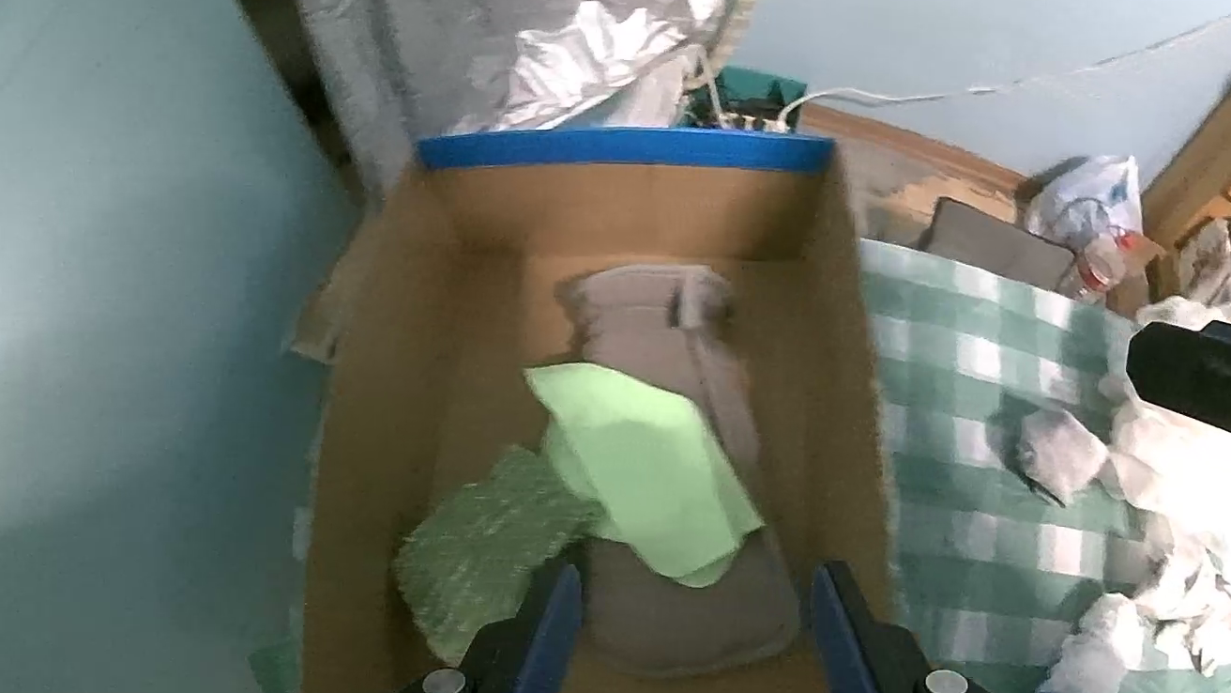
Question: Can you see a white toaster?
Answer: no

